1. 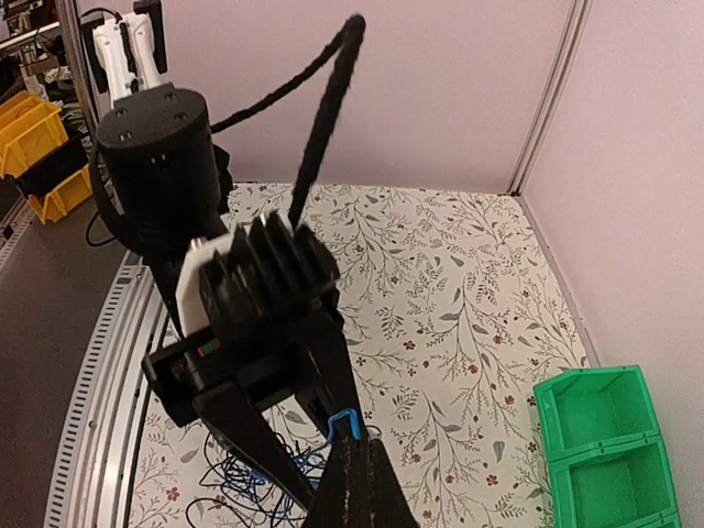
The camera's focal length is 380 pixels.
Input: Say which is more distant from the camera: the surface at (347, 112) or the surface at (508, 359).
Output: surface at (347, 112)
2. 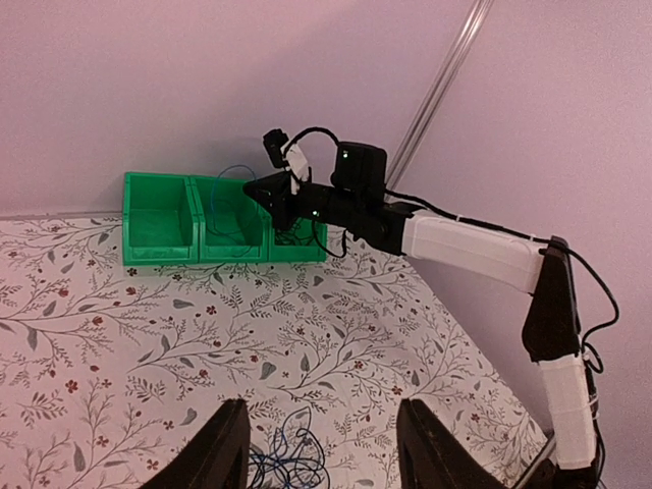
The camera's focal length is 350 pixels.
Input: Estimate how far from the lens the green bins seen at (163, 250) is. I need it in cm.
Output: 49.6
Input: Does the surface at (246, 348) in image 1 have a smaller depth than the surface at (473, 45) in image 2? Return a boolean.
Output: true
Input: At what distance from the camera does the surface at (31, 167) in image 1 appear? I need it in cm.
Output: 55.0
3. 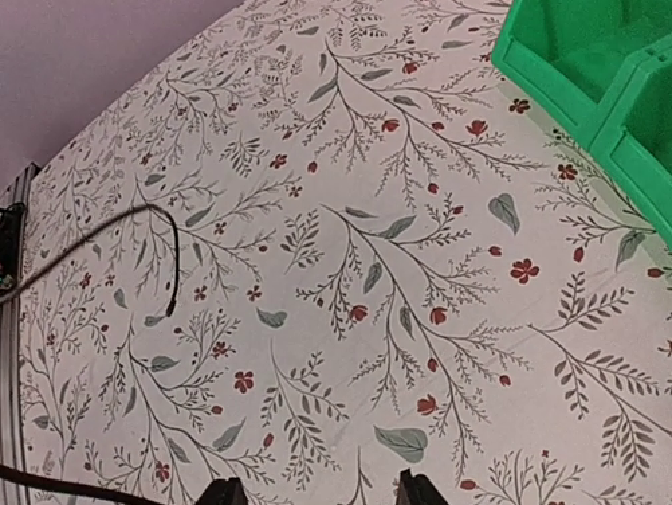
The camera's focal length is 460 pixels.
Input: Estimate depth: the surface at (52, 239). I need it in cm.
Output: 52.5
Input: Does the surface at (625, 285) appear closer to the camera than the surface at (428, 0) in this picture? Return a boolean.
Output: true
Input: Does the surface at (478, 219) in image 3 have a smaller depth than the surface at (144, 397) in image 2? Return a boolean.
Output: true
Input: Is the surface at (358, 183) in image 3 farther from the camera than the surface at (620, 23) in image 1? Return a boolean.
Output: false
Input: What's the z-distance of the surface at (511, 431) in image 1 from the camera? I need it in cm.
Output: 46.5
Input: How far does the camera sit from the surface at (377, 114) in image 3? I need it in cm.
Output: 38.4
